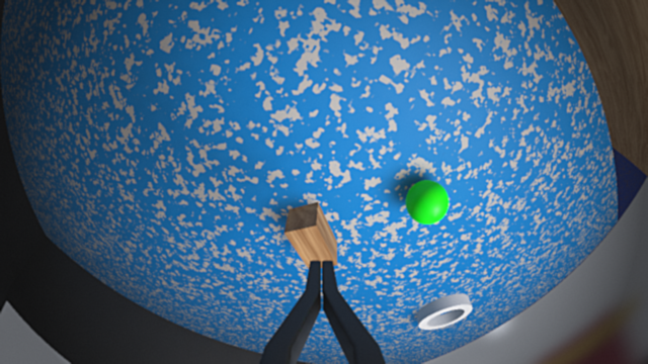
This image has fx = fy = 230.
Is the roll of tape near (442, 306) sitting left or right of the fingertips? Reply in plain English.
In the photo, the roll of tape near (442, 306) is found to the right of the gripper.
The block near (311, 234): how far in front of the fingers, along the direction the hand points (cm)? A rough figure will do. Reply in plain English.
The approach depth from the fingertips to the block near (311, 234) is about 5 centimetres.
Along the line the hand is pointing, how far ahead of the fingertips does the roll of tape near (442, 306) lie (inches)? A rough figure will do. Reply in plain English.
Along where the gripper points, the separation between its tips and the roll of tape near (442, 306) is 4 inches.
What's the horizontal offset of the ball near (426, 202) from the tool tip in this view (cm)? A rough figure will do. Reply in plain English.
To be in line with the ball near (426, 202), the fingertips should slide 9 centimetres to the right.
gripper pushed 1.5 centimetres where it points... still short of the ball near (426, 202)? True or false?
True.
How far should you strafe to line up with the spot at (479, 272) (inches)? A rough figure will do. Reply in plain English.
The left/right displacement of the spot at (479, 272) relative to the tool tip is 10 inches to the right.
